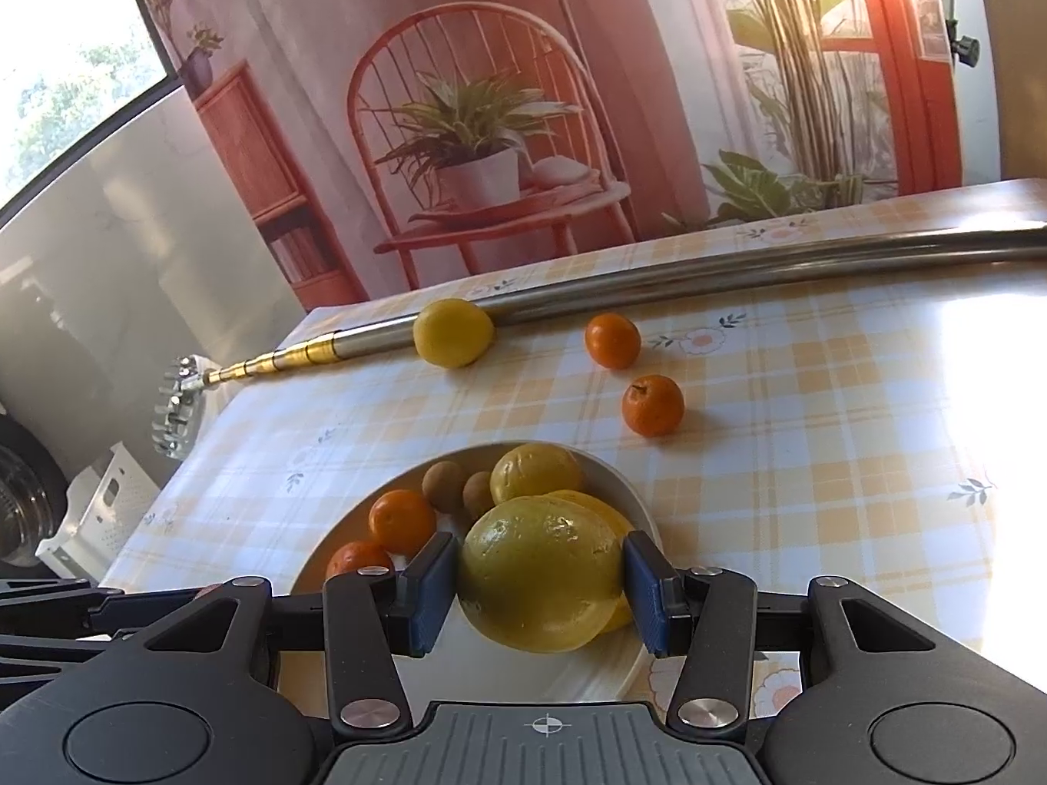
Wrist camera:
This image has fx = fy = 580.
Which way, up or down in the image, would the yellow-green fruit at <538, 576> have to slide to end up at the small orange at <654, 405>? up
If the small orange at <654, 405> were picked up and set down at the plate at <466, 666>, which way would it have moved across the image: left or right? left
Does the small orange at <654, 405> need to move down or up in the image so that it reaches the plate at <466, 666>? down
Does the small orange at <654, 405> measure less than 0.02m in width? no
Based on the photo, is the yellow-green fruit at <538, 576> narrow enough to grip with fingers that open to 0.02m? no
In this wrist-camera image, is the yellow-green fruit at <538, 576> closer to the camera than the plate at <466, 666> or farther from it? closer
